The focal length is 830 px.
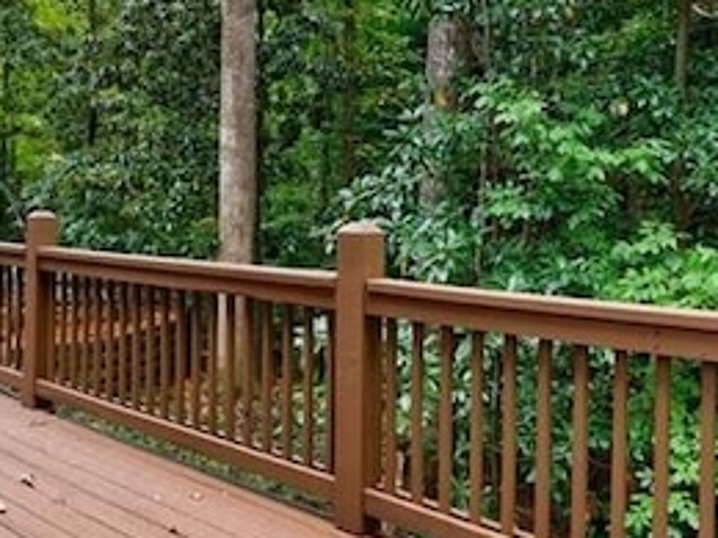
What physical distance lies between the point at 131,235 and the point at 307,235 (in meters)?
1.87

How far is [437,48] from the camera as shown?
5.82m

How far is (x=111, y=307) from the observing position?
12.6ft

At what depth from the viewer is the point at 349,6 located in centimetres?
858

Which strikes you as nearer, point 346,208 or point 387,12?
point 346,208

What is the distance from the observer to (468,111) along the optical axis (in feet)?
17.1

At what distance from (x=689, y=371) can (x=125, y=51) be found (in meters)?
6.74

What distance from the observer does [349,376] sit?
9.13ft

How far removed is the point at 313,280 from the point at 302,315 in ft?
0.82

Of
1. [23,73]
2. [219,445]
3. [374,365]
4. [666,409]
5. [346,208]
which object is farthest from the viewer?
[23,73]

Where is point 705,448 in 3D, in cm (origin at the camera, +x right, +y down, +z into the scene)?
(85, 43, 213)

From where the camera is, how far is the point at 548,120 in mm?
4563

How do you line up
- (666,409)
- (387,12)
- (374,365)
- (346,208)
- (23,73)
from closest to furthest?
1. (666,409)
2. (374,365)
3. (346,208)
4. (387,12)
5. (23,73)

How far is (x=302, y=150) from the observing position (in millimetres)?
8972

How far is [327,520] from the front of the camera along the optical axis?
2950 mm

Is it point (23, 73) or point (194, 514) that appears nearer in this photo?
point (194, 514)

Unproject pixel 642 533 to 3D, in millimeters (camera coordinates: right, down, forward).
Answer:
(1481, 1383, 4572)

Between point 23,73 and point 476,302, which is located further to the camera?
point 23,73

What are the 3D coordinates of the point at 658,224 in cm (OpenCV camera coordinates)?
(156, -24, 444)

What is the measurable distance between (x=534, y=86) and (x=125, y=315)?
2.75 meters

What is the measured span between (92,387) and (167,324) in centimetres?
66

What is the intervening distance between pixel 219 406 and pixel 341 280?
93cm

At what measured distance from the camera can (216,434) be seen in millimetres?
3327
